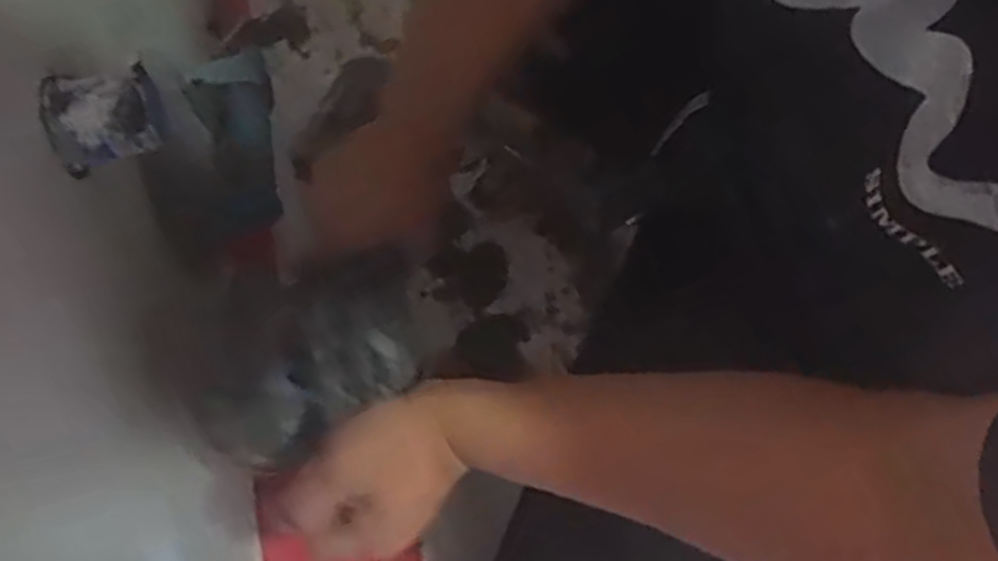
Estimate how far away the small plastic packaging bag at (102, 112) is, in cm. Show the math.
Edges: (45, 132), (156, 89)
True size ≈ 7.5 cm
Size in the image = √((156 - 45)² + (132 - 89)²) = 119 px
Focal length ≈ 840 px
Distance from the camera = focal length · true size / size in the image = 840 · 7.5 / 119 = 52.9 cm
